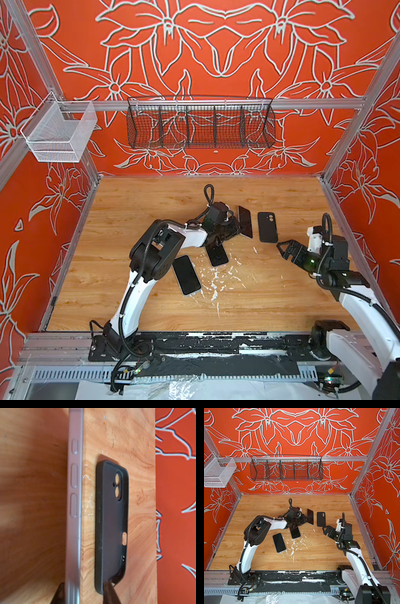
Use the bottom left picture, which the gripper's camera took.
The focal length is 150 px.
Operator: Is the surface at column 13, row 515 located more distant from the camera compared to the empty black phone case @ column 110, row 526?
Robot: No.
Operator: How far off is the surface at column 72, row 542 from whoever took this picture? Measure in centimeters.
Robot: Seen from the camera, the surface at column 72, row 542 lies at a depth of 7.3 cm.
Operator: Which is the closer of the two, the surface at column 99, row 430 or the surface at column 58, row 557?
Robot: Between the surface at column 99, row 430 and the surface at column 58, row 557, the lens is nearest to the surface at column 58, row 557.
